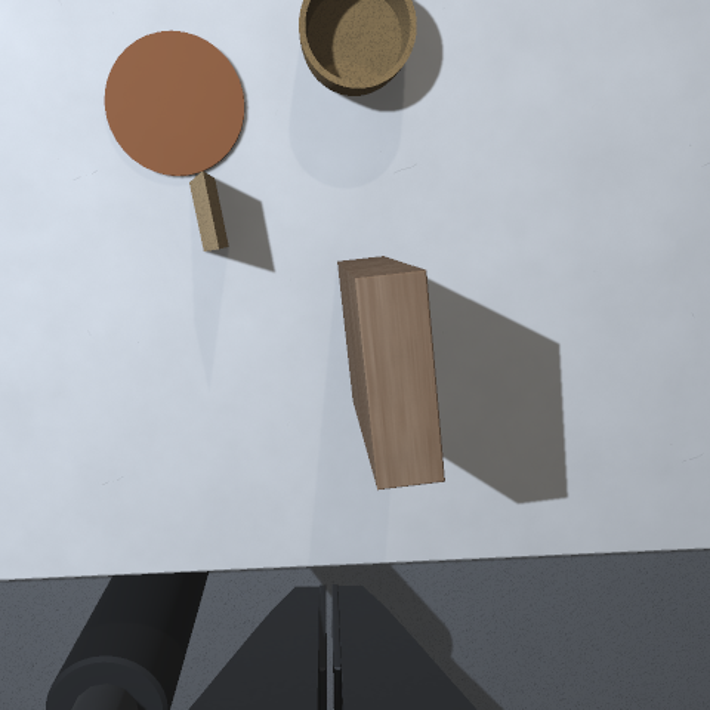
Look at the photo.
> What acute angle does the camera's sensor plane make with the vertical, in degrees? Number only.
79
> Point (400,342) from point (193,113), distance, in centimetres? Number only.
24.2
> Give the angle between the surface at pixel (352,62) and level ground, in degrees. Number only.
0
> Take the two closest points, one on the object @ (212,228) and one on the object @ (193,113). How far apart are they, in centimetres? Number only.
0.4
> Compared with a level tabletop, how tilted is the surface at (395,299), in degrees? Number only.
0
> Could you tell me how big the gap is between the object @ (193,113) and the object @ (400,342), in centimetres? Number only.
10.3
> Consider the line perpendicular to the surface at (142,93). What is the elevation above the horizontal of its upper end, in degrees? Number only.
90
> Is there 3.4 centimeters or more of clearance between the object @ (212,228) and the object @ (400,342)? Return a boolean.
True
